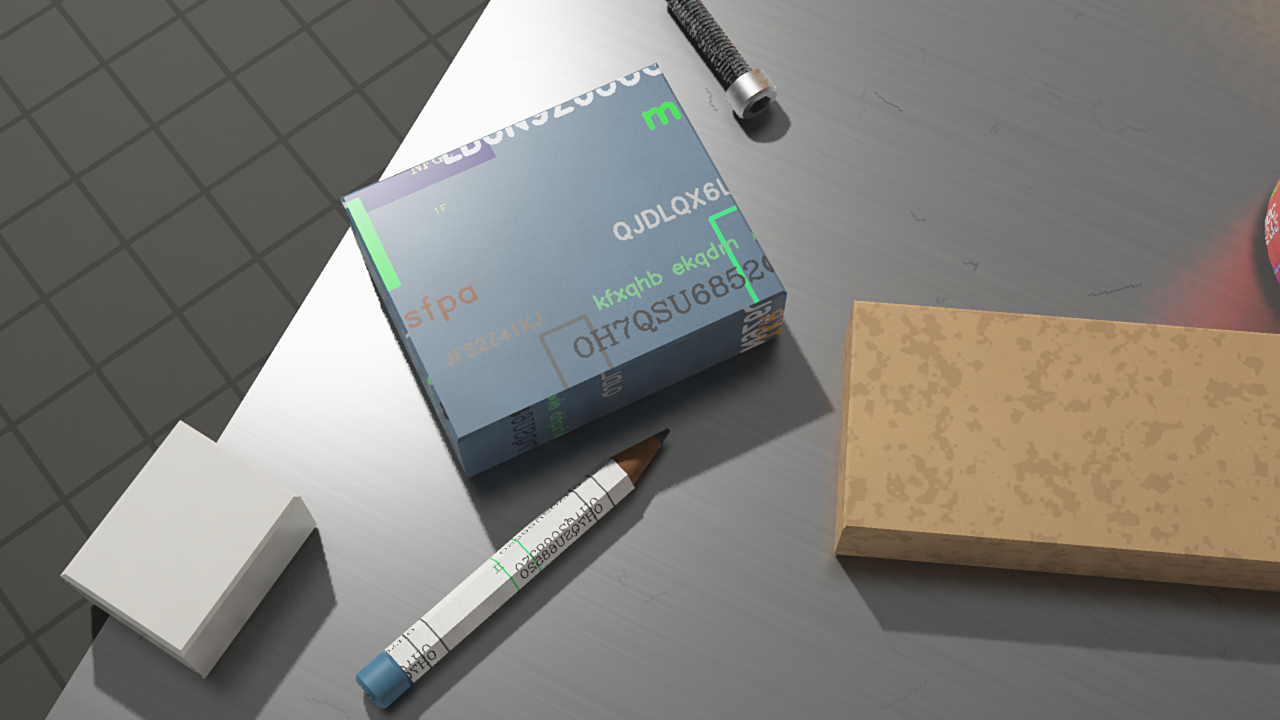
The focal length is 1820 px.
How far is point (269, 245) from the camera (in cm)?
47.3
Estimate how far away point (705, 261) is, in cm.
44.0
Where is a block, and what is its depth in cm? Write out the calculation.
Location: (191, 548)
Edges: (131, 628), (250, 465)
Span in the image = √((250 − 131)² + (628 − 465)²) = 202 px
Real span ≈ 4.5 cm
Depth = focal length × real span ÷ span in the image = 1820 × 4.5 ÷ 202 = 40.5 cm
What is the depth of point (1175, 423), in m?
0.43
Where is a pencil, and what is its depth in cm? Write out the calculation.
Location: (505, 573)
Edges: (367, 694), (667, 429)
Span in the image = √((667 − 367)² + (694 − 429)²) = 400 px
Real span ≈ 9.6 cm
Depth = focal length × real span ÷ span in the image = 1820 × 9.6 ÷ 400 = 43.7 cm
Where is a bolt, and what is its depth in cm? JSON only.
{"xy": [726, 60], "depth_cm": 48.1}
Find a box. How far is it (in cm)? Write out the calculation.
Location: (565, 267)
Edges: (402, 338), (728, 189)
Span in the image = √((728 − 402)² + (338 − 189)²) = 358 px
Real span ≈ 8.8 cm
Depth = focal length × real span ÷ span in the image = 1820 × 8.8 ÷ 358 = 44.7 cm
